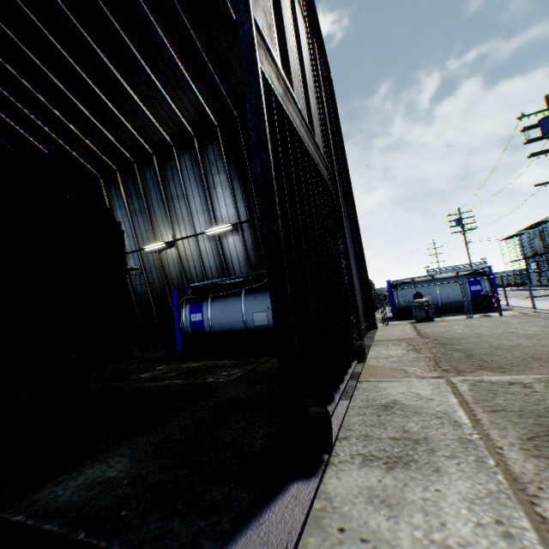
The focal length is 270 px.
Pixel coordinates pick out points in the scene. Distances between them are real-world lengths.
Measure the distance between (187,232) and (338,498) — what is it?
590 inches

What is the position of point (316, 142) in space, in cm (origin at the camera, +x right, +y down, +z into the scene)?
(93, -294, 613)

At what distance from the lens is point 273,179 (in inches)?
117

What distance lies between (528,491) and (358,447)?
1.33m

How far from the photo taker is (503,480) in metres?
2.14

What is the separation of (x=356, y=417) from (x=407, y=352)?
400 cm

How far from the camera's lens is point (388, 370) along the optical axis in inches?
220

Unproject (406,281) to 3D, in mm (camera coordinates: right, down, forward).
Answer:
(10336, 572, 21547)

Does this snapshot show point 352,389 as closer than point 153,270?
Yes

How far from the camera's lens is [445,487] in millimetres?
2148

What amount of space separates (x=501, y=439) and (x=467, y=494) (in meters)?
1.01

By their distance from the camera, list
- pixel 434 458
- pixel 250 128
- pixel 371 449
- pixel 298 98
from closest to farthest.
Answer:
1. pixel 434 458
2. pixel 371 449
3. pixel 250 128
4. pixel 298 98

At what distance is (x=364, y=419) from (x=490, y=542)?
73.5 inches

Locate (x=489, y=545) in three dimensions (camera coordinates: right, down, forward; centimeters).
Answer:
(128, 161, 164)

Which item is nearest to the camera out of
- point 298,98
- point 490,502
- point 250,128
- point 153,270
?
point 490,502

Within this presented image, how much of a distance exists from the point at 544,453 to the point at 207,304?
10.4 meters

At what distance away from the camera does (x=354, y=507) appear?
207 cm

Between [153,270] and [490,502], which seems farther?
[153,270]

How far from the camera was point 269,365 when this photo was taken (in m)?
7.47

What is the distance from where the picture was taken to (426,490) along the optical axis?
2146 millimetres

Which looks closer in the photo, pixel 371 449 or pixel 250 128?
pixel 371 449

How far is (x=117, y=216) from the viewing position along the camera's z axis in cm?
1716

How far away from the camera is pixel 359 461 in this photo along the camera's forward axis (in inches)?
104
